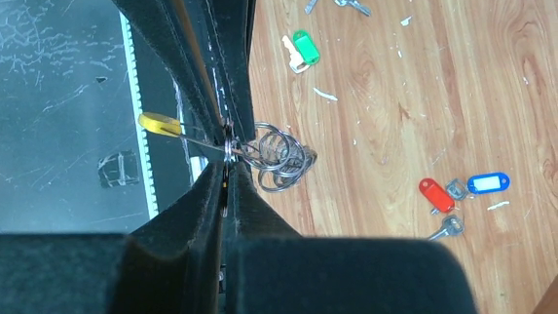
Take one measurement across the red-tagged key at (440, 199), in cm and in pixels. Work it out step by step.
Physical size ~ 4.9 cm
Edges: (422, 180), (451, 210)
Size in the image = sqrt((451 - 422)**2 + (210 - 180)**2) = 42 px
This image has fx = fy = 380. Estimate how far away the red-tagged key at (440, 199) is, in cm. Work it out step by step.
Depth = focal length * physical size / size in the image = 380 * 4.9 / 42 = 44.3 cm
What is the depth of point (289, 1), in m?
0.50
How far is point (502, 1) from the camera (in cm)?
46.6
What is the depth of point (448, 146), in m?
0.47
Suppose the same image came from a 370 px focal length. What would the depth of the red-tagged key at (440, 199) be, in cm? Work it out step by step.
Depth = focal length * physical size / size in the image = 370 * 4.9 / 42 = 43.2 cm
